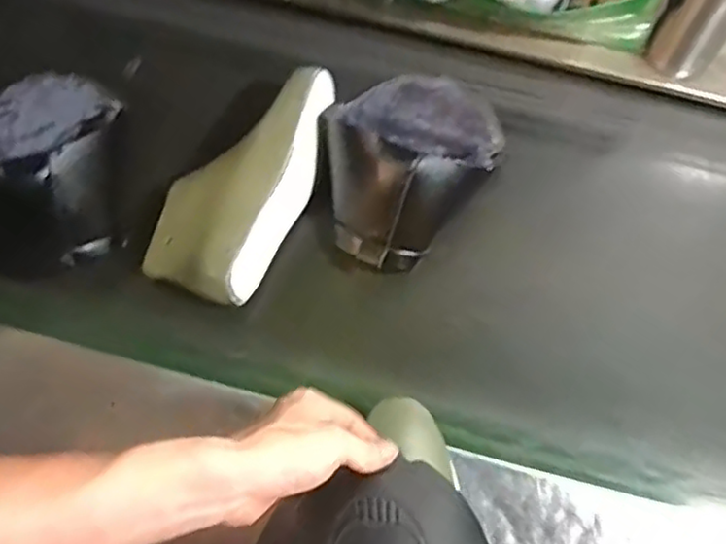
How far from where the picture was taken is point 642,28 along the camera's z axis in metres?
0.799

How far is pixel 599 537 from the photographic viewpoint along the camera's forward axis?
0.597 metres

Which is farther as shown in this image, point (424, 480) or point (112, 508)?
point (424, 480)

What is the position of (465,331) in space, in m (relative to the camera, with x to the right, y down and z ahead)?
(0.113, 0.066, 0.766)

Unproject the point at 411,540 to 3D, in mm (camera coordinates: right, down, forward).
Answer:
(33, 183, 469)

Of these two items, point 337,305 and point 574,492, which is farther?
point 337,305

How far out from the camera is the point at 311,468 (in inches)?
17.28

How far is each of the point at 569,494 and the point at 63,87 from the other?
2.290 ft

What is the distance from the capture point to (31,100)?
797 millimetres

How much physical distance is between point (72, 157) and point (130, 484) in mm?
359

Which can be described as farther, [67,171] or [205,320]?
[205,320]

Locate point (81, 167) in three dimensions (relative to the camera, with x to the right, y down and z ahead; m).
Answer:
(-0.262, -0.097, 0.642)

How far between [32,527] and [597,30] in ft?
2.459

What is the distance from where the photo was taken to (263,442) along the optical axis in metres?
0.429

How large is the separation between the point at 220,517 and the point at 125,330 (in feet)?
1.259

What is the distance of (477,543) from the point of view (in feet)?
1.635

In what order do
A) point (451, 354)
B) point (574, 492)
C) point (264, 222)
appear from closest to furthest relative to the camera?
1. point (574, 492)
2. point (264, 222)
3. point (451, 354)

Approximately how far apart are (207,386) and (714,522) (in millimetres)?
467

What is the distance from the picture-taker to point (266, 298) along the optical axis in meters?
0.714

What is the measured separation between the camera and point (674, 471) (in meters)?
0.644

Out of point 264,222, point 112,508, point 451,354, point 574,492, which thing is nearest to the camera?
point 112,508

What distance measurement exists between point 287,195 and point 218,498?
13.75 inches

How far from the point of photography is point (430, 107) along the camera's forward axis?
80.9cm
